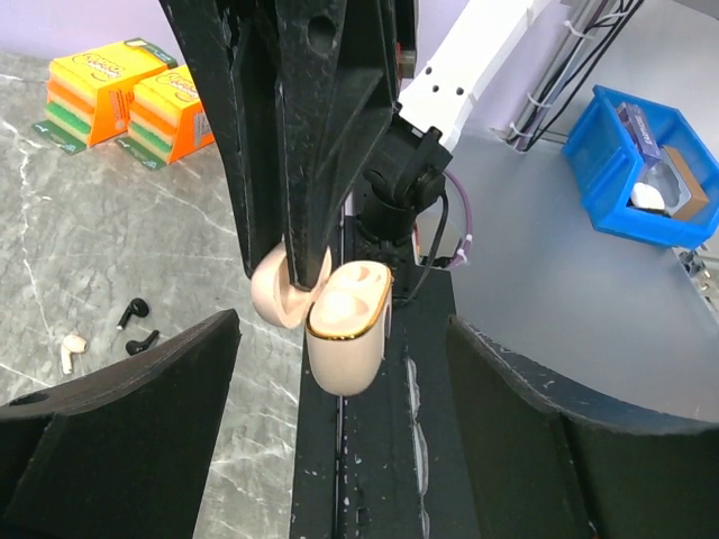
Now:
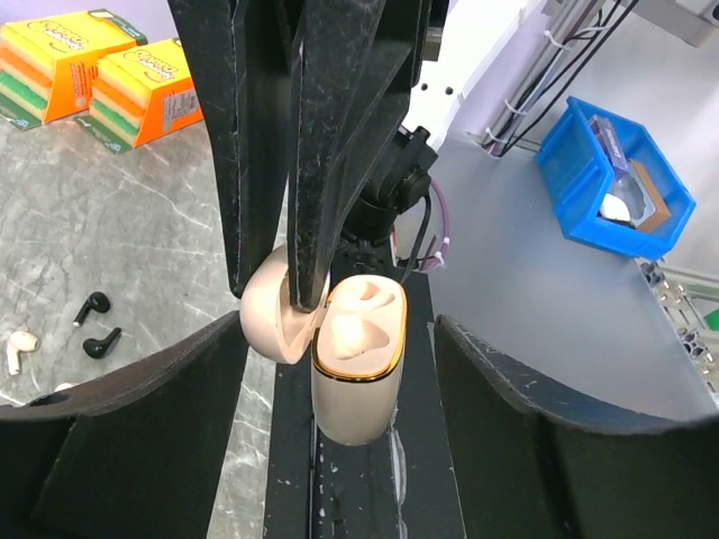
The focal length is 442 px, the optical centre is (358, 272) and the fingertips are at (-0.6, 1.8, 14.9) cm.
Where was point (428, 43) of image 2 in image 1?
[404, 64]
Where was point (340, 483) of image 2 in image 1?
[364, 474]
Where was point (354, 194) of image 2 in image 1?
[345, 194]
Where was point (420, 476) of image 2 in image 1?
[442, 468]
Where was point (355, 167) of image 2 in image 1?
[345, 172]
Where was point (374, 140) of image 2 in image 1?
[360, 148]
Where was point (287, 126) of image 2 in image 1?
[280, 144]
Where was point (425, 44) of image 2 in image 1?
[398, 66]
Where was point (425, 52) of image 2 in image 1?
[402, 72]
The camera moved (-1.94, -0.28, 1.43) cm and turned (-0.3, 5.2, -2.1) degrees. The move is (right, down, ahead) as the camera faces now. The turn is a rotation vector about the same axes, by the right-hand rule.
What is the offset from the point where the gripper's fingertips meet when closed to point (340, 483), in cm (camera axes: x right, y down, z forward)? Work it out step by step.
In image 1: (364, 474)
Lens distortion: small
Without the rotation = (364, 474) rotated by (0.3, -5.2, 2.1) degrees = (316, 471)
Parallax in x = 316 - 340 = -24 px
Pixels from centre = 316 - 358 = -42 px
Depth = (focal length * move right - pixels from centre * move ahead) / parallax = (442 * (-1.94) - (-42) * 1.43) / (-24) = (-857.48 - (-60.06)) / (-24) = -797.42 / (-24) = 33.2 cm
Right of the camera: about -1.3 cm
Down from the camera: about 16.0 cm
From the fingertips = (right, down, depth) - fingertips = (-1.3, 16.0, 33.2) - (-0.6, 1.8, 14.9) = (-0.7, 14.2, 18.3) cm
Between the fingers? no
